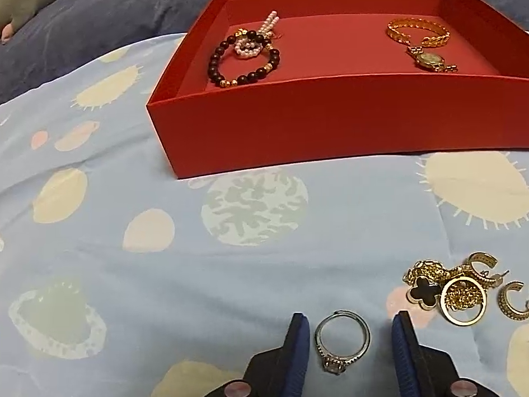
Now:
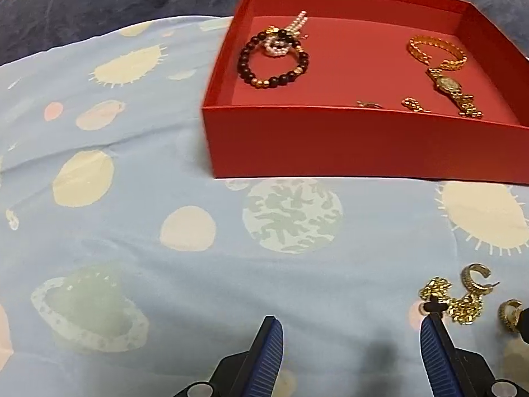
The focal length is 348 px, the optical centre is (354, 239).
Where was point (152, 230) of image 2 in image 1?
[116, 236]
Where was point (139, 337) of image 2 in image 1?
[97, 343]
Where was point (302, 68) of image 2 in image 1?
[272, 64]
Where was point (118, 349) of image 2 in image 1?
[79, 356]
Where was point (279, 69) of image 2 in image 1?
[248, 68]
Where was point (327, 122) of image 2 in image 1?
[276, 100]
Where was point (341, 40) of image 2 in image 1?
[316, 34]
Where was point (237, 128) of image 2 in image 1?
[186, 121]
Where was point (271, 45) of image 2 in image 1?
[241, 47]
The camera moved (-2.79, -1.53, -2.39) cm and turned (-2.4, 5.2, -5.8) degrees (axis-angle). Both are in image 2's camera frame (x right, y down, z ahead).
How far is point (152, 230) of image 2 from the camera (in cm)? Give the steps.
Match in image 1: (116, 236)
Lens distortion: too large to triangulate
Estimated depth ≈ 15.8 cm
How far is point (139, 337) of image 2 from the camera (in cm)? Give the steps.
Match in image 1: (97, 343)
Lens distortion: too large to triangulate
Estimated depth ≈ 12.8 cm
